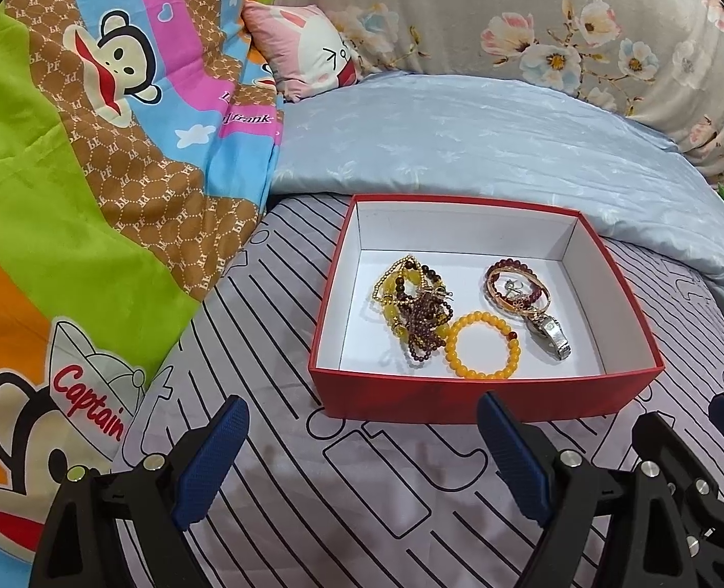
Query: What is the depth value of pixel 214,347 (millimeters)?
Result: ~243 mm
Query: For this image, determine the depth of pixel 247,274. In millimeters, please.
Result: ~307 mm
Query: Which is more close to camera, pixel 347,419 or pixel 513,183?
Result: pixel 347,419
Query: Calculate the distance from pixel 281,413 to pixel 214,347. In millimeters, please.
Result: ~88 mm
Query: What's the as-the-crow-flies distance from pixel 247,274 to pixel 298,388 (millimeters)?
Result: ~145 mm
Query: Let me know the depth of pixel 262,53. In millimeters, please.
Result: ~635 mm
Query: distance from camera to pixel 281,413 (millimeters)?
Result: ~203 mm
